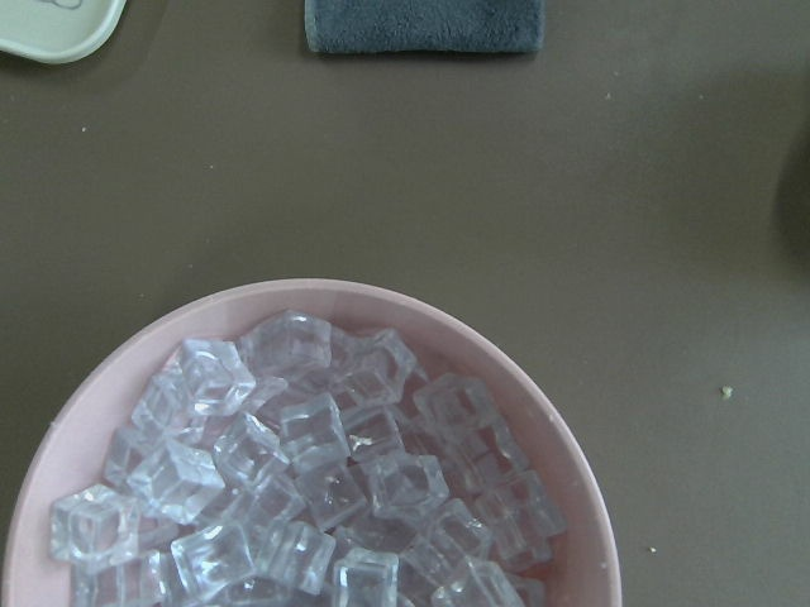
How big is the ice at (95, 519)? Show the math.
Real size ≈ 3.0 cm
Edge pixels: (95, 486), (95, 570)
Size in pixels = 570 - 486 = 84 px
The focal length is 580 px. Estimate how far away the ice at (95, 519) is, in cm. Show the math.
Depth = focal length * real size / size in pixels = 580 * 3.0 / 84 = 20.7 cm
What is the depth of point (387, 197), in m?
0.302
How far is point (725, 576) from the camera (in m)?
0.272
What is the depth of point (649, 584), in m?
0.274
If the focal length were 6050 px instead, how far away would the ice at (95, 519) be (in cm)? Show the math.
Depth = focal length * real size / size in pixels = 6050 * 3.0 / 84 = 216.1 cm
